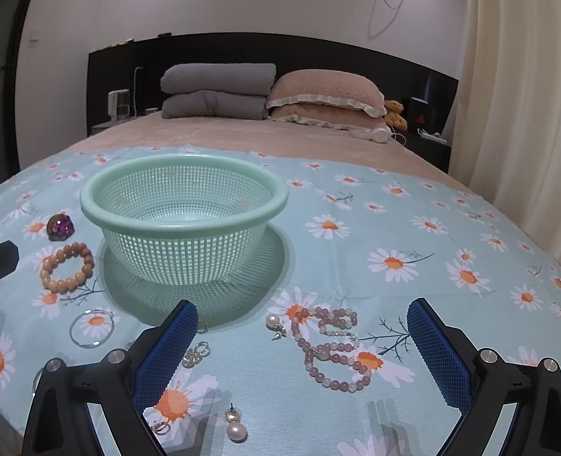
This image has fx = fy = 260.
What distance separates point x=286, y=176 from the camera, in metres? 0.495 metres
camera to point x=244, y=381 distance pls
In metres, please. 0.153 metres
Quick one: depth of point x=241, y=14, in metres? 1.341 metres
